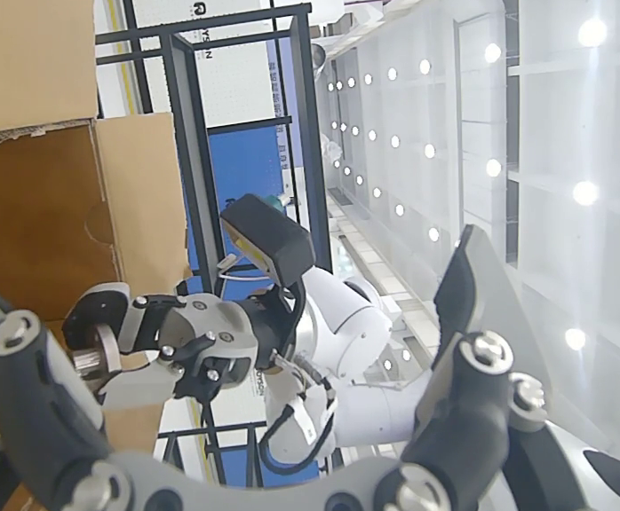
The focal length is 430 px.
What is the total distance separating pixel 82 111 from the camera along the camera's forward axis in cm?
35.7

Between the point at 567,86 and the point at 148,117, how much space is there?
5.068 meters

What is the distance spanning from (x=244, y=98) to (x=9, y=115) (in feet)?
9.912

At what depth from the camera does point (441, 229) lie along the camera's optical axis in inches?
259.25

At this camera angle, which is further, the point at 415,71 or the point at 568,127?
the point at 415,71

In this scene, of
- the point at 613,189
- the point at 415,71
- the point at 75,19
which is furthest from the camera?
the point at 415,71

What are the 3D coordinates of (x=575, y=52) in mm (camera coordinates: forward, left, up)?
(4224, -2610, 1986)

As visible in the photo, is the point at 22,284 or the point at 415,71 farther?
the point at 415,71

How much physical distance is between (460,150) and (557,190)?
1527mm

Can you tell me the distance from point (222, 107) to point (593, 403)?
15.460ft

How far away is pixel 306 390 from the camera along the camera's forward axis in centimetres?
36.4

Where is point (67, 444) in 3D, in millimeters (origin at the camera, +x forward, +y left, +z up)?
(70, 41, -33)

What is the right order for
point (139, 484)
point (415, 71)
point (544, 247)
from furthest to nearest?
point (415, 71), point (544, 247), point (139, 484)

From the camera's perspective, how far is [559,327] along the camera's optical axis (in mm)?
5022

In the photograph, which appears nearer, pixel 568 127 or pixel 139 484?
pixel 139 484

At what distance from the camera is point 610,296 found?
4408 mm

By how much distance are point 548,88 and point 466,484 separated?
547.5cm

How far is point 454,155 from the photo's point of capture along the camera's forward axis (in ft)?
19.622

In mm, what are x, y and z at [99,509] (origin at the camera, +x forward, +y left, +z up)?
(57, 28, -35)

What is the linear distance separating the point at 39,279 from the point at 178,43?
80.7 cm

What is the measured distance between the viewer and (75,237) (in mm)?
439

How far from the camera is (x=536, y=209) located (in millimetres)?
5074

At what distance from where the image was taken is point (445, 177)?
20.850 feet
